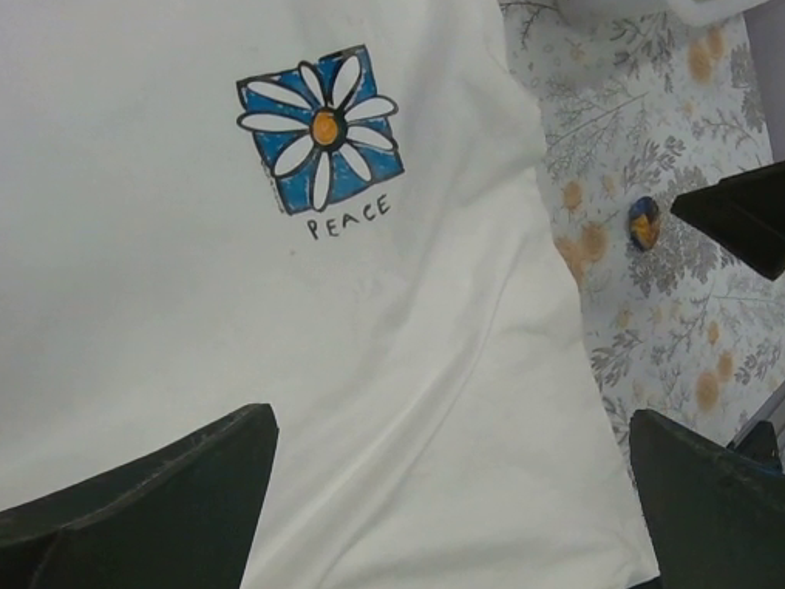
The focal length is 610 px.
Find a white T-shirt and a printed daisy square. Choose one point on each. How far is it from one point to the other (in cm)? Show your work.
White T-shirt: pixel (257, 190), depth ≈ 29.4 cm
Printed daisy square: pixel (316, 118), depth ≈ 31.2 cm
Difference in the image plane ≈ 4.9 cm
Depth difference = 31.2 − 29.4 = 1.8 cm
Straight-line distance = √(difference in the image plane² + depth difference²) = √(4.9² + 1.8²) = 5.2 cm
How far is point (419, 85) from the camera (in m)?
0.333
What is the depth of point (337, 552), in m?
0.314
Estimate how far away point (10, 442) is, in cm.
23.2
